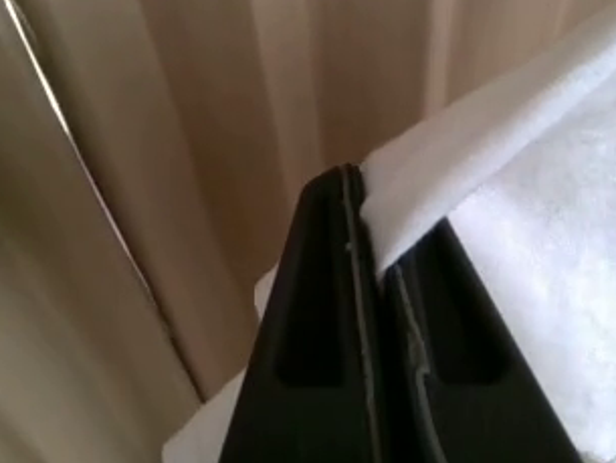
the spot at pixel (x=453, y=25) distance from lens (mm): 726
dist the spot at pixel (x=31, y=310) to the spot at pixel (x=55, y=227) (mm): 133
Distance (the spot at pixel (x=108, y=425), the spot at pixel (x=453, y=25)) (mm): 724
